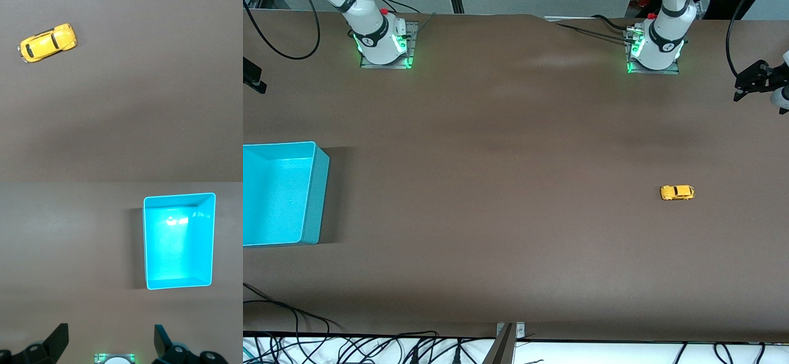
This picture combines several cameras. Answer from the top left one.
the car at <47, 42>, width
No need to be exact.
0.04 m wide.
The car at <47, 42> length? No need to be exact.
Around 0.11 m long.
